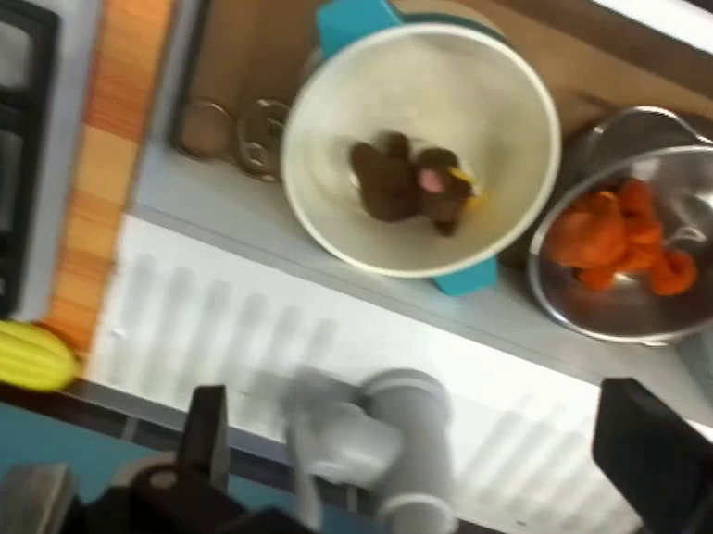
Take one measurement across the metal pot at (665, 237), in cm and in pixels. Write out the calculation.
Real size ≈ 12.0 cm
Endpoints: (624, 342), (712, 123)
Apparent size = √((712 - 624)² + (342 - 123)²) = 236 px
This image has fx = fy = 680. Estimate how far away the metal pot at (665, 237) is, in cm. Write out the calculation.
Distance from the camera = focal length · real size / apparent size = 680 · 12.0 / 236 = 34.6 cm
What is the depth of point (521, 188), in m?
0.332
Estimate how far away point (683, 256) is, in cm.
36.9
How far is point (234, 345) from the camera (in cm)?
34.3
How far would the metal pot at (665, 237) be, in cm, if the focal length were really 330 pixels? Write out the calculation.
Distance from the camera = focal length · real size / apparent size = 330 · 12.0 / 236 = 16.8 cm
